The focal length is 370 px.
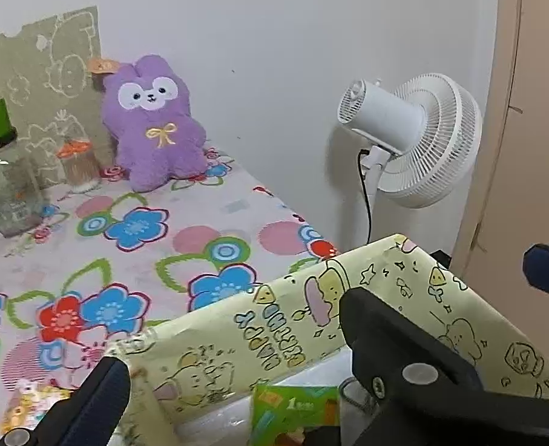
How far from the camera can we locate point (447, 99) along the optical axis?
621mm

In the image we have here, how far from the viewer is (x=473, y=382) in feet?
0.200

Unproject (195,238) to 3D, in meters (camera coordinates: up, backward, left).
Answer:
(-0.016, -0.409, 0.087)

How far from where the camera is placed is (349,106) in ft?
2.185

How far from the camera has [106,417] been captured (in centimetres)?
8.8

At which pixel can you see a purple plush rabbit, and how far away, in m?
(152, 126), 0.496 m

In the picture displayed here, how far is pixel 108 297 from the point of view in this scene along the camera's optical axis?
0.333 meters

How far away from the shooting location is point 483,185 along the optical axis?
110.1 centimetres

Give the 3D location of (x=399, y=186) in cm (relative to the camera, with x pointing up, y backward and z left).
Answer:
(7.4, -69.9, -24.3)

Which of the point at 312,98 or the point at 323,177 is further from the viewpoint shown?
the point at 323,177

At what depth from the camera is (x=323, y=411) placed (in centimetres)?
20.0

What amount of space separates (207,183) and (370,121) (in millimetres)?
320

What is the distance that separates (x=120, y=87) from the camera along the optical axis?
502 mm

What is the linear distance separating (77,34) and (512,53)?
107.6 centimetres

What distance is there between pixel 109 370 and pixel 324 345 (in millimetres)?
167

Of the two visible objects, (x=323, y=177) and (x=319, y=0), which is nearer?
(x=319, y=0)

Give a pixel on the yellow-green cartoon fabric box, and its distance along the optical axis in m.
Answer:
[295, 313], 0.212 m

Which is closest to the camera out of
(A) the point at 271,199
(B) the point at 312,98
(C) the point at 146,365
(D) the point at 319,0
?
(C) the point at 146,365

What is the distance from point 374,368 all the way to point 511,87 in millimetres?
1147
